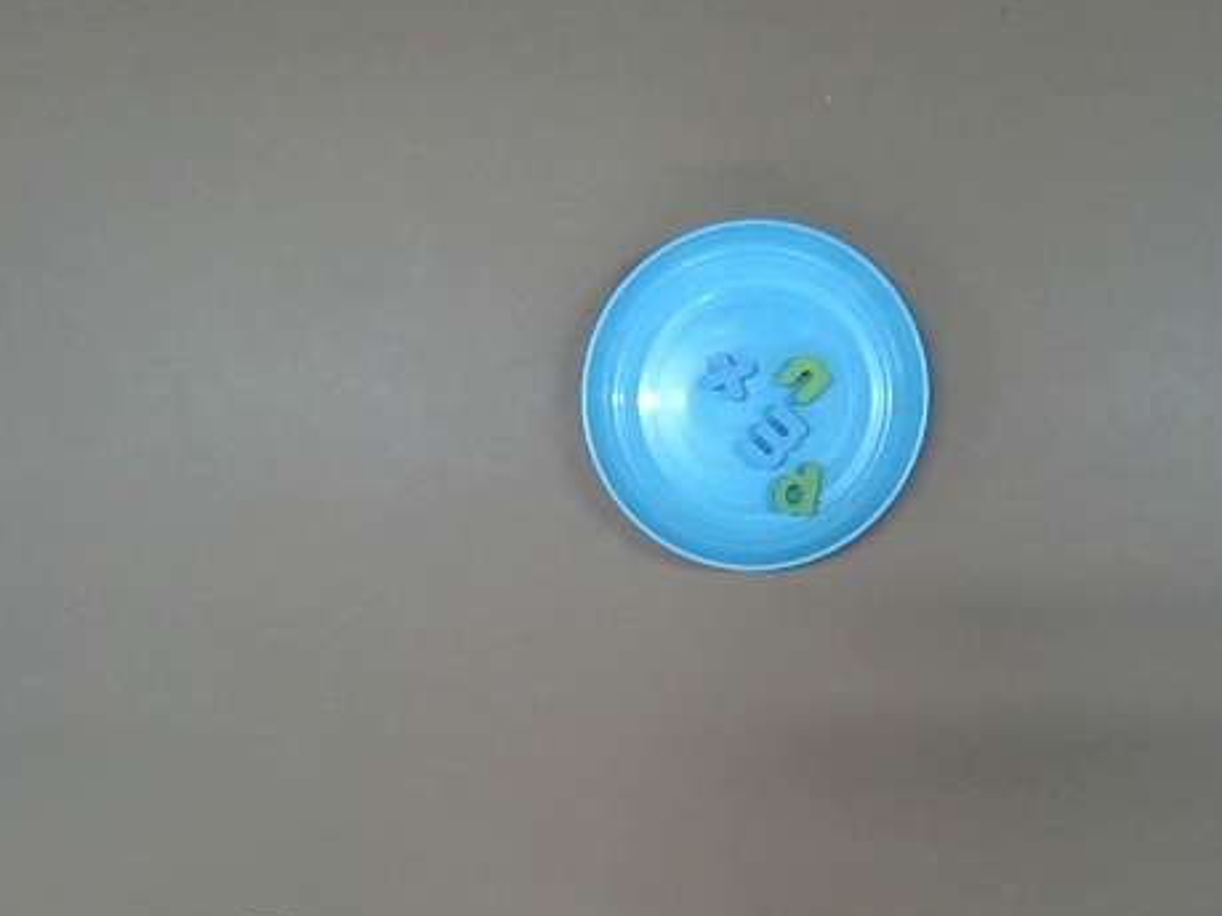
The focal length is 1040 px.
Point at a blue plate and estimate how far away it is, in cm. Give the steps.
Position in the image: (757, 360)
Edges: (756, 222), (756, 568)
Size in pixels = 568 - 222 = 346 px
Physical size: about 19.9 cm
Distance from the camera = focal length * physical size / size in pixels = 1040 * 19.9 / 346 = 59.8 cm
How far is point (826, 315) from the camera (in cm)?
60.1
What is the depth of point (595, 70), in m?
0.599
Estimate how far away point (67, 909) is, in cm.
67.2
